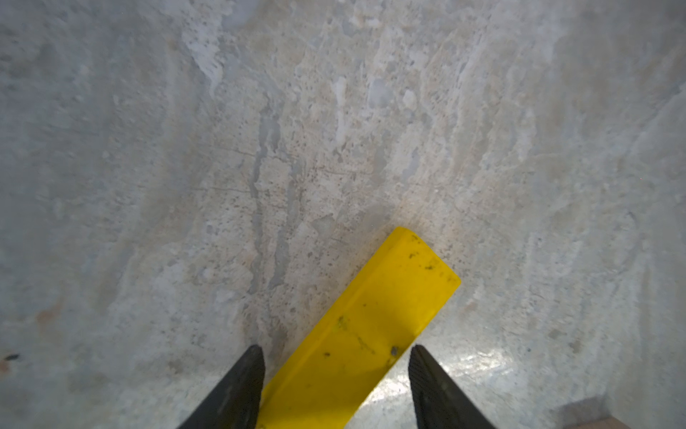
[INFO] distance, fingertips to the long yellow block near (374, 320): 22 millimeters
